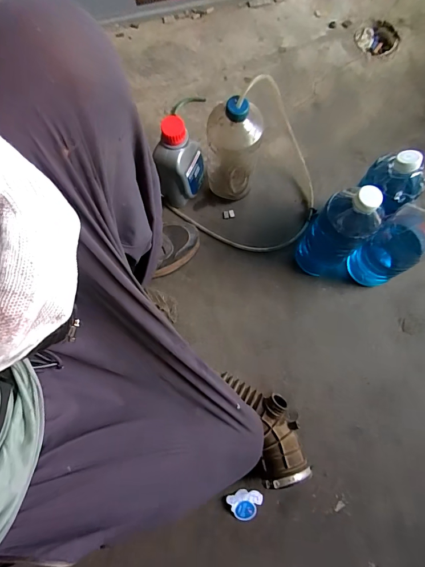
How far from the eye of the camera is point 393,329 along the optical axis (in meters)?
0.742

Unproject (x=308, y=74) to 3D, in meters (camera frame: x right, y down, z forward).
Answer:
(0.247, -0.536, 0.899)

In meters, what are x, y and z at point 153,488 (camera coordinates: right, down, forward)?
(-0.073, 0.256, 0.391)

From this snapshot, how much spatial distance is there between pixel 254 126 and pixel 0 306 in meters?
0.571

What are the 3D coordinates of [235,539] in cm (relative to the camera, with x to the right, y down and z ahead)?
(4.6, 50.7, 61.5)

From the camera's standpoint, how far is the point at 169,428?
424 mm

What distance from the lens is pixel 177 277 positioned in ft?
2.507

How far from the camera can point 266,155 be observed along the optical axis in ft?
2.792

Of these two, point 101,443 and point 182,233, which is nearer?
point 101,443

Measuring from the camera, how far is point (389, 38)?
94.9 centimetres

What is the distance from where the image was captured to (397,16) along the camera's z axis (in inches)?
37.48

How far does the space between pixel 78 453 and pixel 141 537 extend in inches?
15.05

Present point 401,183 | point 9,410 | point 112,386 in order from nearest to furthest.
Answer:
1. point 9,410
2. point 112,386
3. point 401,183

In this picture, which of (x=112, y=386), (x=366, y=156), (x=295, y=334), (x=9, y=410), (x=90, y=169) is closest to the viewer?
(x=90, y=169)

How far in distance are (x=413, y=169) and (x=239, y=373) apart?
0.491 meters

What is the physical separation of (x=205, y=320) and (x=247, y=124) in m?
0.400

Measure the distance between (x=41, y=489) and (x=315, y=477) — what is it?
1.714 feet

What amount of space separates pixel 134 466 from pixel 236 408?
0.166m

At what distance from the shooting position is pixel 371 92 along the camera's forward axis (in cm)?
87.9

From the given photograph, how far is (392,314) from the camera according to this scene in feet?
2.471

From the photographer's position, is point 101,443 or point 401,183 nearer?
point 101,443

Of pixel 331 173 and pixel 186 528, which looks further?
pixel 331 173

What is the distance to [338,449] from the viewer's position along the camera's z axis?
668 mm
